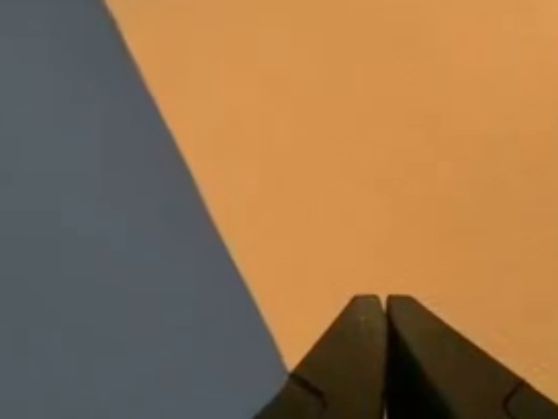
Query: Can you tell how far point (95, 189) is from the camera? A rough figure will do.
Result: 36 centimetres
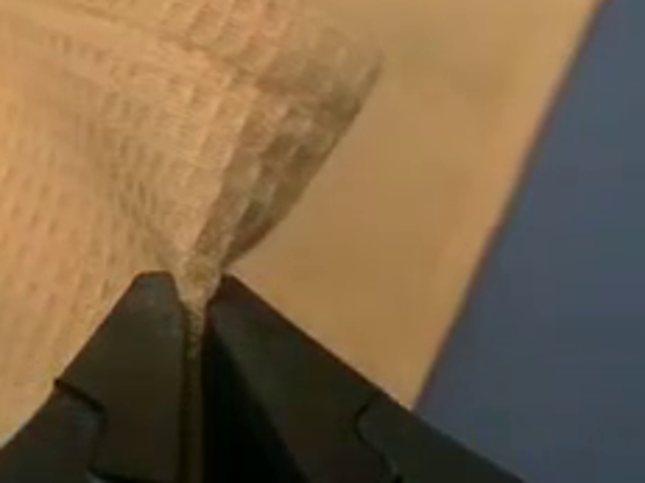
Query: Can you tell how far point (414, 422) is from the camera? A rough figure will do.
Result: 7 centimetres
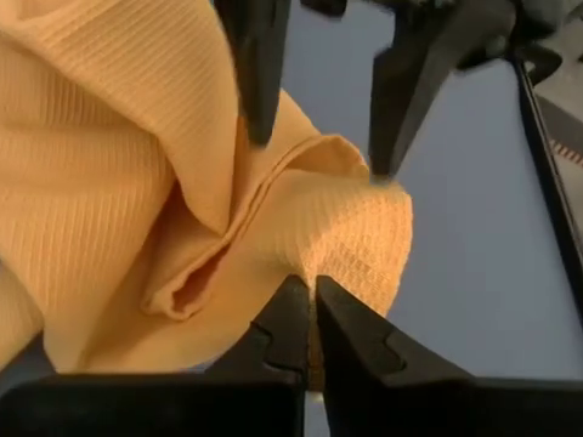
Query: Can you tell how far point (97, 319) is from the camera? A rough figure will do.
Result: 17 centimetres
